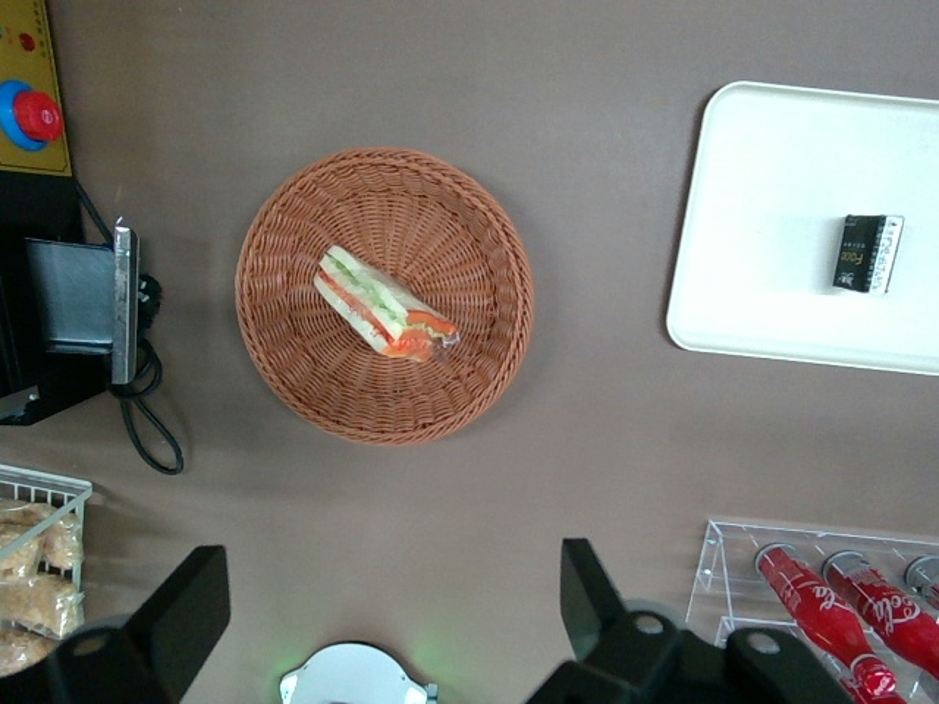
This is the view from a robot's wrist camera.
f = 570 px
Q: If the robot grabbed the sandwich when it meant to grab the small black packet seen at (866,253), did it err to the left or right? Answer in JSON.
A: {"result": "left"}
Q: Would the right arm have the shorter reach to the cream tray seen at (776,220), if arms stood at the photo's left and right edges? Answer in JSON.
A: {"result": "yes"}
Q: If a strip of tape covers one side edge of the picture far enough to hide the sandwich but not the small black packet seen at (866,253), which edge is it on: right or left? Answer in JSON.
A: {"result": "left"}
Q: Suppose the robot wants the cream tray seen at (776,220) dead centre in its view. Should it rotate the camera left or right? Answer in JSON.
A: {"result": "right"}
